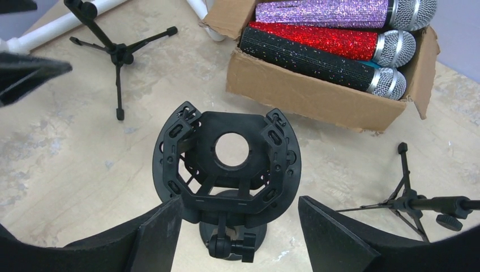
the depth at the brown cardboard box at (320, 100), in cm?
34.1 cm.
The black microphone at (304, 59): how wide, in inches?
1.5 in.
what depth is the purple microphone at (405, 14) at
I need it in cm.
31.1 cm.
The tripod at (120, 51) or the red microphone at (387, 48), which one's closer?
The red microphone.
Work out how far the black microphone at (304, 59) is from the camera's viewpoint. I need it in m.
0.329 m.
